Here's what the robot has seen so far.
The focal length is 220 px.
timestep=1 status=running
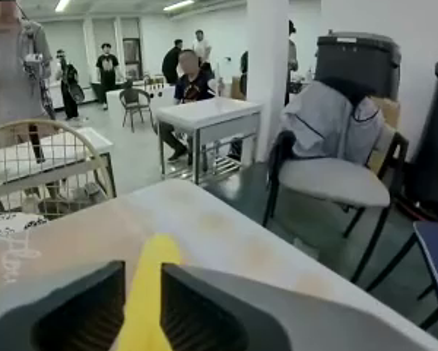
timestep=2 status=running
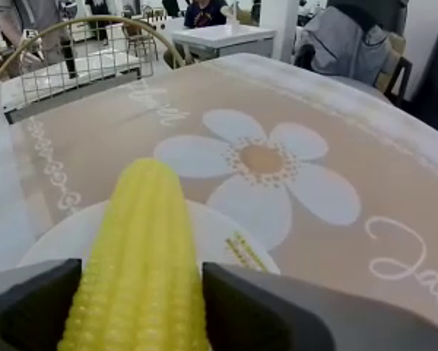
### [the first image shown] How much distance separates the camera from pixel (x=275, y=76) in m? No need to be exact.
About 1.6 metres.

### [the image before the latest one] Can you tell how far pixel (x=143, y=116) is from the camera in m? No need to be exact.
About 3.9 metres.

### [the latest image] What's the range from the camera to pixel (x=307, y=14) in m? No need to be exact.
About 2.5 metres.

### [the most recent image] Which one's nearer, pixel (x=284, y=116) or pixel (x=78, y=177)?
Pixel (x=78, y=177).

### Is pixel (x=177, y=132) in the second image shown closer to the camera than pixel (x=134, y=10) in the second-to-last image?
Yes.

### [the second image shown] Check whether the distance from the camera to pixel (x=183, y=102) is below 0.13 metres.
No.

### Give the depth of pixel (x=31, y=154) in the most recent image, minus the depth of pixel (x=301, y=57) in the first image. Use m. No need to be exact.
-4.3 metres.

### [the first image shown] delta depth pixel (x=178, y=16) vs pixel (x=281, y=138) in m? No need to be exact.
About 4.0 metres.

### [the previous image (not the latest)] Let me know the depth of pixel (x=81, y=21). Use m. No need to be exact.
About 3.8 metres.

